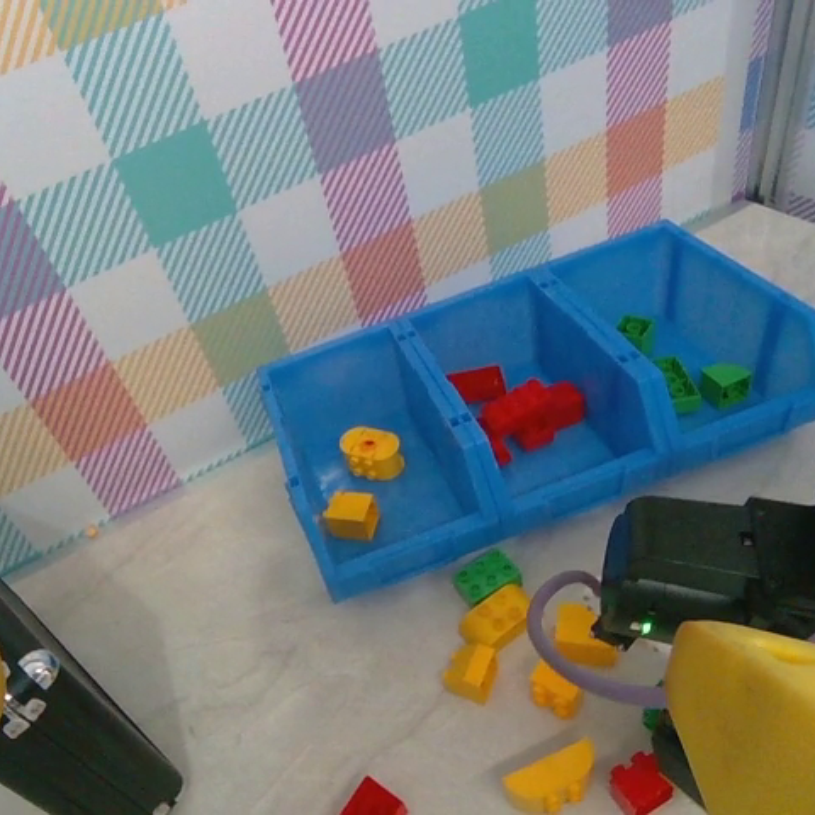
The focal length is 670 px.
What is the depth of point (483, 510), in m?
0.540
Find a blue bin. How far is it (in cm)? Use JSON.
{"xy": [542, 323], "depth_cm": 68.1}
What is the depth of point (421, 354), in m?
0.631
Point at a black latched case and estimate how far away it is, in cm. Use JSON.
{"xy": [67, 751], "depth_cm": 38.7}
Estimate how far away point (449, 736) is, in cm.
48.4
